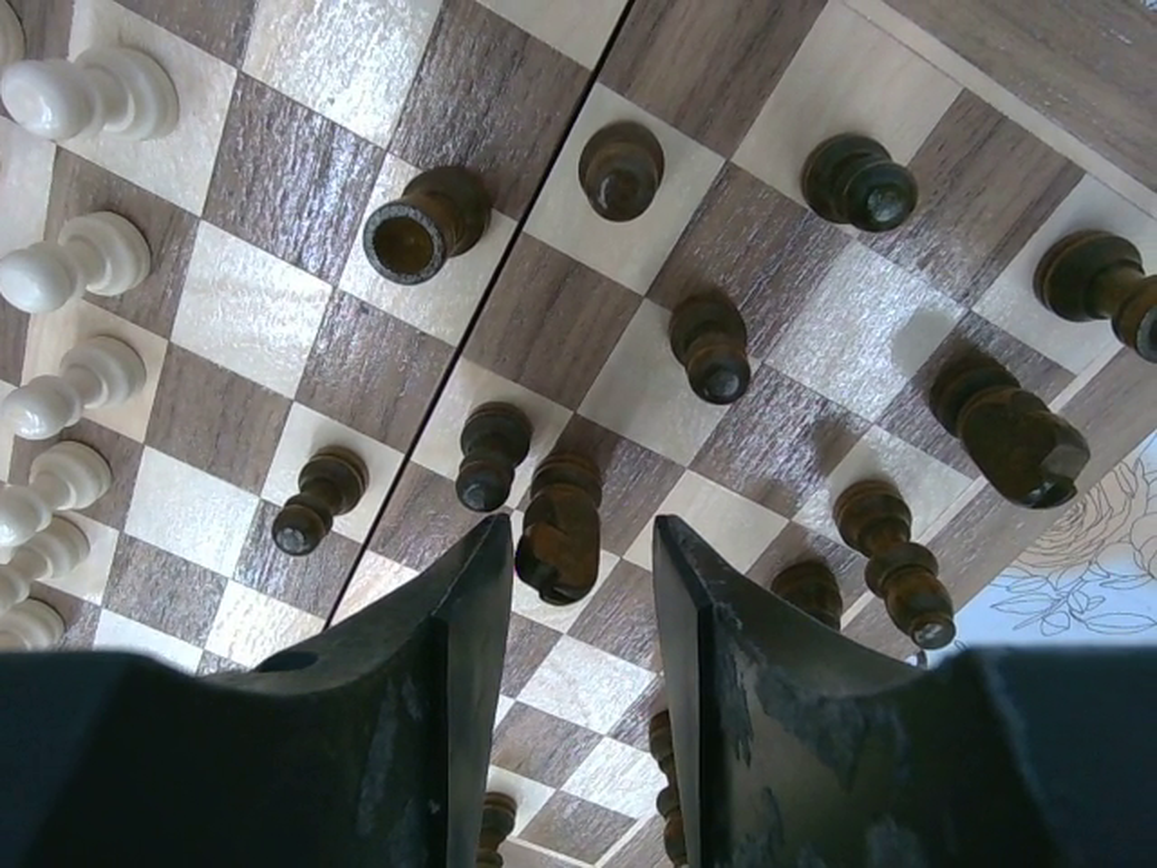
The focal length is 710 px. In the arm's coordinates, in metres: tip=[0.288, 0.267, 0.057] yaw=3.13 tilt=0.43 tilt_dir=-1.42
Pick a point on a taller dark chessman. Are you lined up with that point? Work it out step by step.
Taller dark chessman: pixel (1025, 451)
Where the gripper would land: (577, 533)
Gap right in the picture ≈ 0.081 m
Gap up in the picture ≈ 0.026 m
Picture right, in the arm's axes = (cos(yaw), sin(yaw)) = (cos(3.13), sin(3.13)) = (-1.000, 0.012)
Picture up, in the arm's axes = (-sin(yaw), cos(yaw)) = (-0.012, -1.000)
Move = gap right × picture right + gap up × picture up = 0.081 × (-1.000, 0.012) + 0.026 × (-0.012, -1.000) = (-0.081, -0.025) m
Target = tip + move = (0.288, 0.267) + (-0.081, -0.025) = (0.207, 0.242) m
Distance to move = √((-0.081)² + (-0.025)²) = 0.085 m
Lined up (within 0.02 m)? 0.085 ≥ 0.02, so no
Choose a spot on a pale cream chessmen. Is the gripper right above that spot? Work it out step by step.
Pale cream chessmen: pixel (102, 369)
Where the gripper would land: (577, 533)
Gap right in the picture ≈ -0.103 m
Gap up in the picture ≈ 0.032 m
Picture right, in the arm's axes = (cos(yaw), sin(yaw)) = (cos(3.13), sin(3.13)) = (-1.000, 0.012)
Picture up, in the arm's axes = (-sin(yaw), cos(yaw)) = (-0.012, -1.000)
Move = gap right × picture right + gap up × picture up = -0.103 × (-1.000, 0.012) + 0.032 × (-0.012, -1.000) = (0.103, -0.033) m
Target = tip + move = (0.288, 0.267) + (0.103, -0.033) = (0.391, 0.234) m
Distance to move = √(0.103² + (-0.033)²) = 0.108 m
Lined up (within 0.02 m)? 0.108 ≥ 0.02, so no
